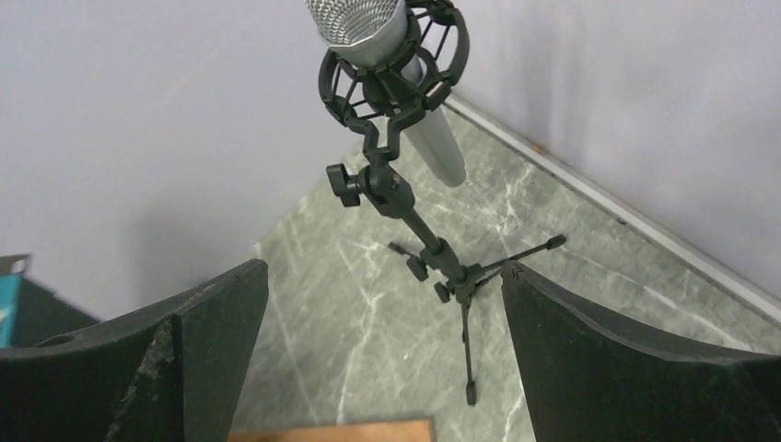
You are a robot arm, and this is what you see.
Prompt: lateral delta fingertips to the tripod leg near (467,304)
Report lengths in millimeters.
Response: 78 millimeters to the right

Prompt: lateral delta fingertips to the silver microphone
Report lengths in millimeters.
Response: 12 millimeters to the left

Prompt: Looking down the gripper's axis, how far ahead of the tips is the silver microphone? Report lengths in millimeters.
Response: 120 millimeters

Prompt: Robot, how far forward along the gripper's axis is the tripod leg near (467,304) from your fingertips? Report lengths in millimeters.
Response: 120 millimeters

